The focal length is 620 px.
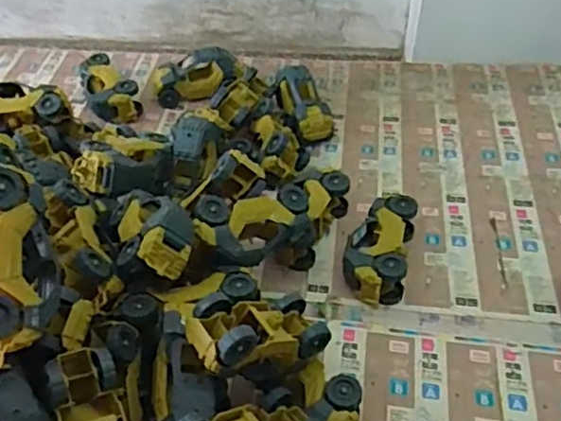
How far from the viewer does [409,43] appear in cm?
216.0

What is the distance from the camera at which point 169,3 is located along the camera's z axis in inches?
88.76

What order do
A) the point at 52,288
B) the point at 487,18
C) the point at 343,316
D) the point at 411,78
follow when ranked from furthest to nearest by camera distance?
the point at 487,18 → the point at 411,78 → the point at 343,316 → the point at 52,288

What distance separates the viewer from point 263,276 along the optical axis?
32.82 inches

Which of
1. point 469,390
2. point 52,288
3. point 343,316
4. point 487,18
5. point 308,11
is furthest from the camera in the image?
point 308,11

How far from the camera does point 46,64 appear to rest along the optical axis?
1234 mm

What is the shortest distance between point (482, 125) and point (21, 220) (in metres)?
0.77

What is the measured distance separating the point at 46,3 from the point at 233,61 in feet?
5.29

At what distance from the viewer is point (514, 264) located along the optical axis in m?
0.84

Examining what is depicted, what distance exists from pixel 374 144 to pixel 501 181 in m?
0.20

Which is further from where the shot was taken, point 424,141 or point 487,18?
point 487,18

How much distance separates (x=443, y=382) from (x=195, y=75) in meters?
0.69

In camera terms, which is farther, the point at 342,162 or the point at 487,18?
the point at 487,18

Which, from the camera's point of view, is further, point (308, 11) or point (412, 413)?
point (308, 11)

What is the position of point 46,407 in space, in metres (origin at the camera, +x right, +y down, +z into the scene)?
(-0.215, 0.181, 0.557)

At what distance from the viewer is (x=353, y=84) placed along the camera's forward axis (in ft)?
3.73

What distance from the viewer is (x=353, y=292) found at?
807 mm

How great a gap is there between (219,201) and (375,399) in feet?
0.95

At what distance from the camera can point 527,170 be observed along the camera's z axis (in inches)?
37.83

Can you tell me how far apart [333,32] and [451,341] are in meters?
1.71

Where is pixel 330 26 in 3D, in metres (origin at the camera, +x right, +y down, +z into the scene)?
(0.180, -0.664, 2.252)

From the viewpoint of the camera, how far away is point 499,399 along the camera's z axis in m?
0.70

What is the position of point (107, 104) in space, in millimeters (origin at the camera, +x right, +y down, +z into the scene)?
(-296, -181, 1051)
